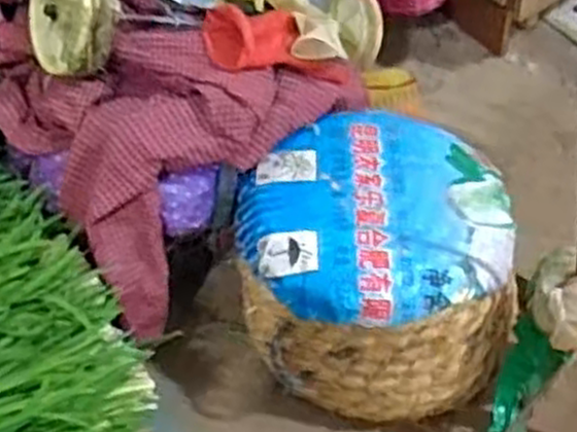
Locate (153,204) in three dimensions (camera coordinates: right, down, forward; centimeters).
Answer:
(-14.2, -1.2, 84.6)

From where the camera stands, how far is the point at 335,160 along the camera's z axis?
89.7 cm

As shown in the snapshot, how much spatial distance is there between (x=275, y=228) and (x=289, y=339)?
0.127 m

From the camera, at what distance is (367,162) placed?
0.897 meters

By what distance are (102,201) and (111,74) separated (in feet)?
0.462

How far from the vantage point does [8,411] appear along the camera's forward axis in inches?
27.94

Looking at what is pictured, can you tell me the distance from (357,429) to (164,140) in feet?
1.373

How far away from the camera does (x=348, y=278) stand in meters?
0.803

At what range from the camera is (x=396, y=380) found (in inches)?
34.46

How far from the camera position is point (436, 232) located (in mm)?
824

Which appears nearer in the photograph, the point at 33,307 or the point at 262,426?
the point at 33,307

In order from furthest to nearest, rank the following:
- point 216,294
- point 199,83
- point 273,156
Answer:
point 216,294 > point 273,156 > point 199,83

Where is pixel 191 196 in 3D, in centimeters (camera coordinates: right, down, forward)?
(-10.6, -2.1, 87.4)

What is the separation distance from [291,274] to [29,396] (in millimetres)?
277

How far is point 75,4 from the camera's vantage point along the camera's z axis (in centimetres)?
80.4

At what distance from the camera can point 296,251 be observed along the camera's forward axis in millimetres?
822

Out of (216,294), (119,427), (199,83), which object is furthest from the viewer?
(216,294)

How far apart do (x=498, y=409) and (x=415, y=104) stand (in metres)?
0.557

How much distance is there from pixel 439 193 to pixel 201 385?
0.369m

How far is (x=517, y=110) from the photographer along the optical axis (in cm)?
130.3

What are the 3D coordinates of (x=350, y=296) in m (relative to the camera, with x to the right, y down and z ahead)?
(0.061, 0.079, 0.797)

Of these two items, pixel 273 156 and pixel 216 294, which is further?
pixel 216 294

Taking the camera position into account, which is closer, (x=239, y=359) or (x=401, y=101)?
(x=239, y=359)
